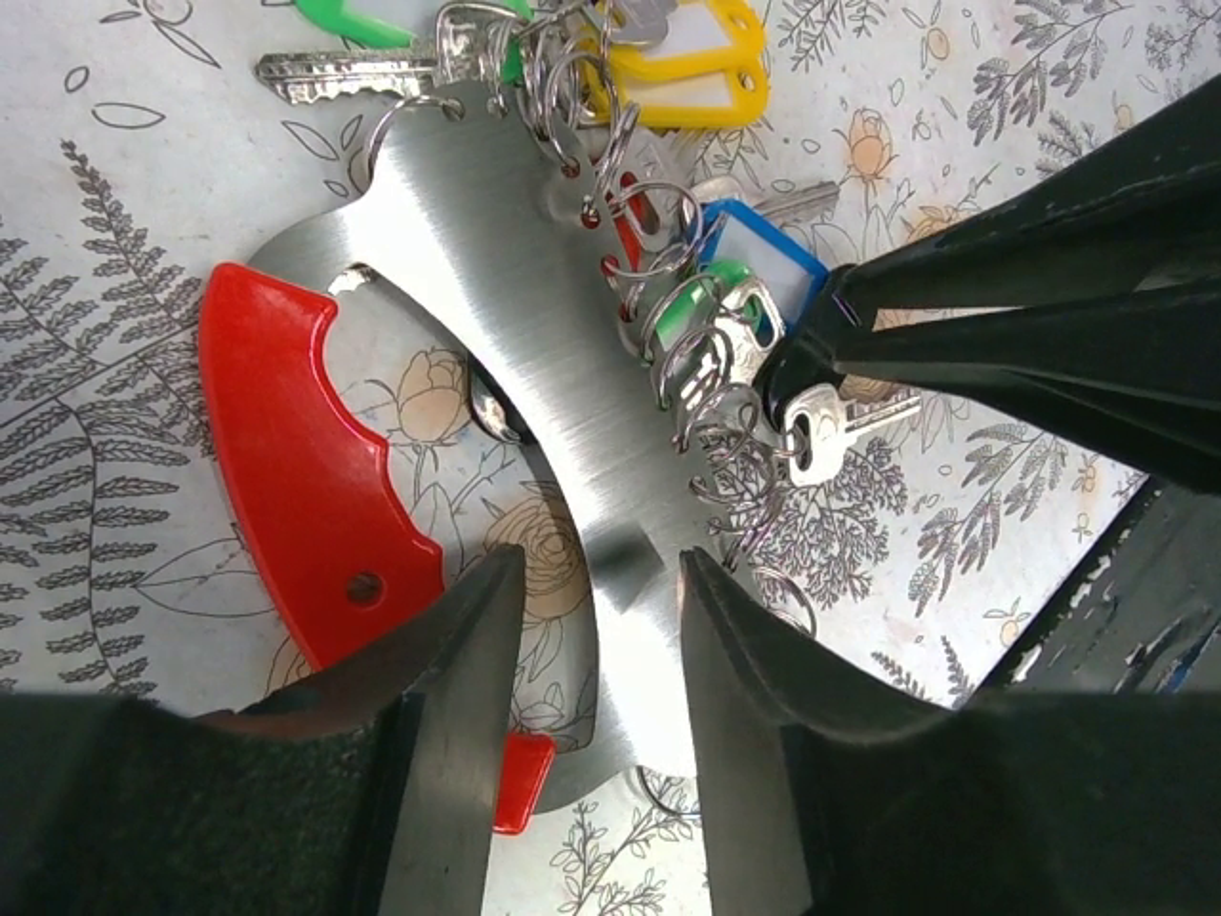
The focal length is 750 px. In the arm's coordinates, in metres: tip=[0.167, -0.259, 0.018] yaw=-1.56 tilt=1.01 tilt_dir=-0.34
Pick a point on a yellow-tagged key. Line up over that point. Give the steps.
Yellow-tagged key: pixel (714, 37)
Where the gripper would land: (588, 559)
Offset right in the picture: about 0.030 m
Offset up in the picture: about 0.119 m
Picture right, in the arm's axes = (cos(yaw), sin(yaw)) = (cos(-1.56), sin(-1.56)) = (0.011, -1.000)
Picture up, in the arm's axes = (-sin(yaw), cos(yaw)) = (1.000, 0.011)
Move = offset right * picture right + offset up * picture up = 0.030 * (0.011, -1.000) + 0.119 * (1.000, 0.011) = (0.119, -0.029) m
New position = tip + move = (0.167, -0.259) + (0.119, -0.029) = (0.286, -0.288) m
Length of the move = sqrt(0.119^2 + (-0.029)^2) = 0.122 m
Already lined up (within 0.02 m)? 0.122 >= 0.02, so no
